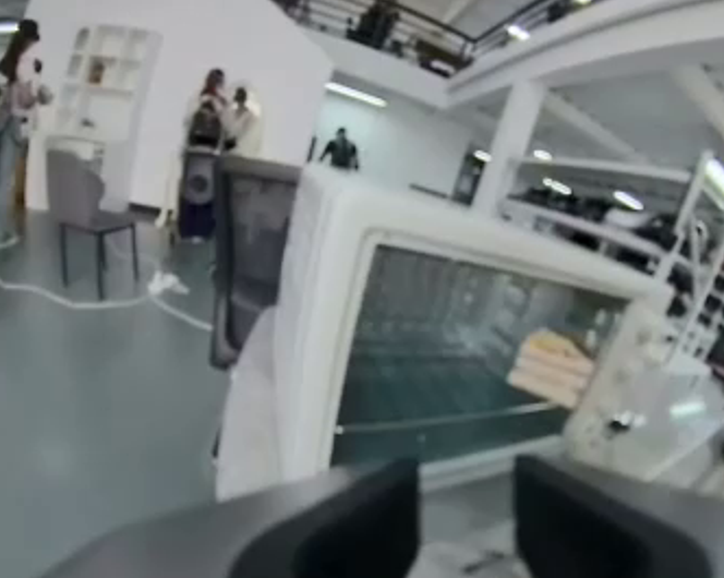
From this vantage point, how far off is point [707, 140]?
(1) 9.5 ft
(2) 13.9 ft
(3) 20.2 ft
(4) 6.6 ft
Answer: (4) 6.6 ft
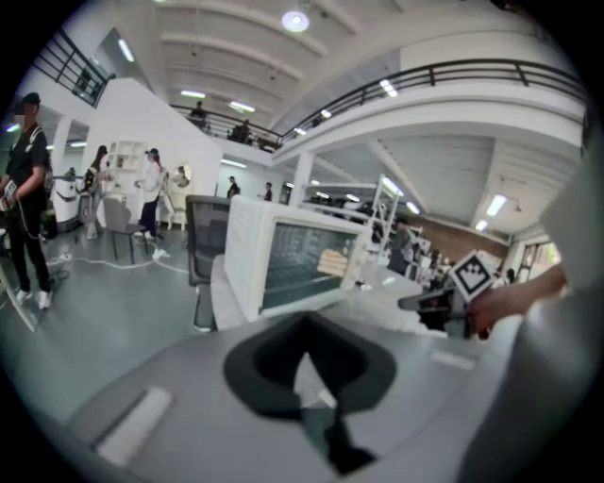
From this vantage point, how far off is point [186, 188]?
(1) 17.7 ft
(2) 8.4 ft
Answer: (2) 8.4 ft
